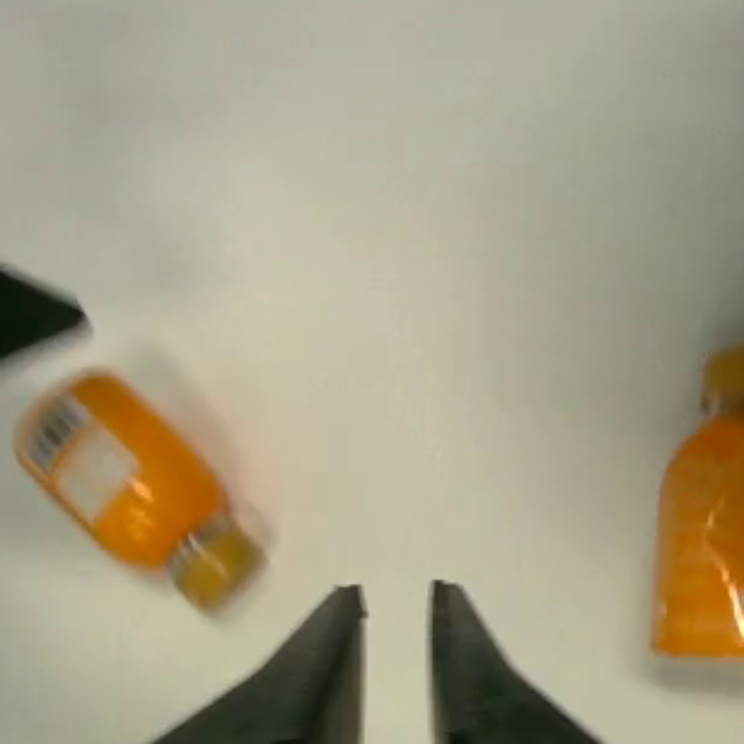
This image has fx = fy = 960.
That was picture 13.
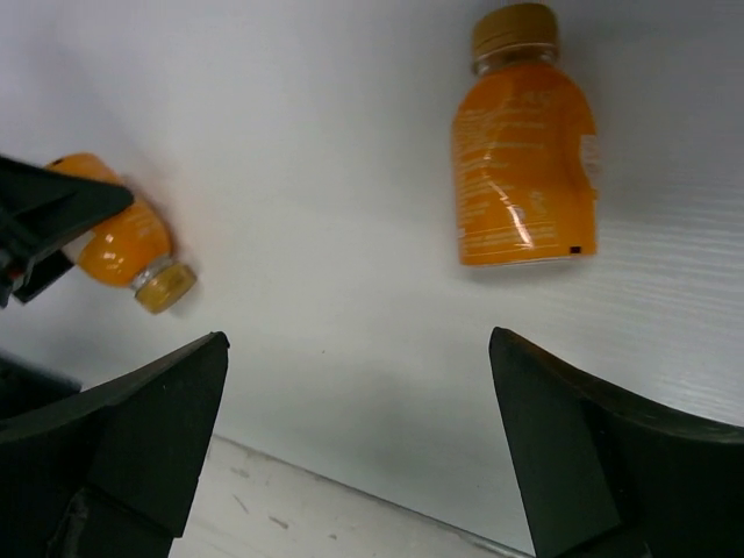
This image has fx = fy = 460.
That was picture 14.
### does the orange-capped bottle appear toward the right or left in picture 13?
Left.

